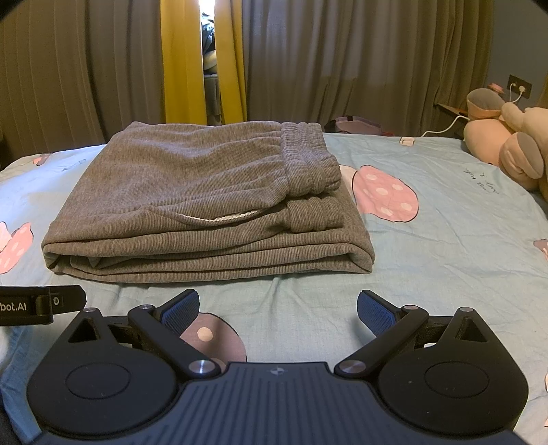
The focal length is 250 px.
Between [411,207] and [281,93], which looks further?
[281,93]

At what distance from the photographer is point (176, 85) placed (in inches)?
36.32

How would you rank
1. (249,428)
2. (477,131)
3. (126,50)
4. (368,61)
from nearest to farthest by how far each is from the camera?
1. (249,428)
2. (477,131)
3. (126,50)
4. (368,61)

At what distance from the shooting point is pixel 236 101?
38.62 inches

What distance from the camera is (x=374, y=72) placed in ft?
3.430

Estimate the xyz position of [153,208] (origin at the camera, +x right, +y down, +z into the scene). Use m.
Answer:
(-0.100, -0.018, 0.190)

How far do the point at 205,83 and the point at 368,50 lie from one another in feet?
2.625

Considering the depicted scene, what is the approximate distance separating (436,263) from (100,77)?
134.3 cm

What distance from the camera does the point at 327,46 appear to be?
0.924 meters

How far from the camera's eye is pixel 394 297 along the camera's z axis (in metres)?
0.212

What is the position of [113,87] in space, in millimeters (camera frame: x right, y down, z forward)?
(-739, -647, 843)

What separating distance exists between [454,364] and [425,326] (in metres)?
0.026

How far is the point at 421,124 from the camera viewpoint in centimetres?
124.2

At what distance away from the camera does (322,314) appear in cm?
20.3

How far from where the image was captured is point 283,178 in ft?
0.741

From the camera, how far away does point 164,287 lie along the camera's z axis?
0.221 metres

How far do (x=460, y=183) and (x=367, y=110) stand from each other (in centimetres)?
98.2

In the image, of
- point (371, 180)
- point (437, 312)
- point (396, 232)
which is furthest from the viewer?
point (371, 180)

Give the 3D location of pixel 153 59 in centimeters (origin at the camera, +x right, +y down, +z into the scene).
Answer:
(-52.8, -73.0, 81.0)

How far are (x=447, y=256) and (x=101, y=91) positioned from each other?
1349 millimetres

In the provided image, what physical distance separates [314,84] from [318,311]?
3.703ft

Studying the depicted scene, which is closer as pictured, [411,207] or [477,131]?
[411,207]
